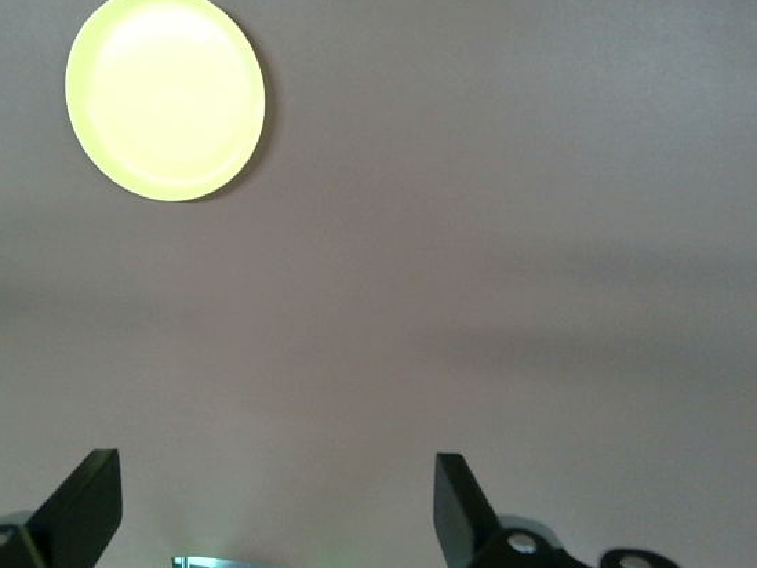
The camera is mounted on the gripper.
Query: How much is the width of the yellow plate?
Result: 7.3 in.
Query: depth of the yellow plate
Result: 19.2 in.
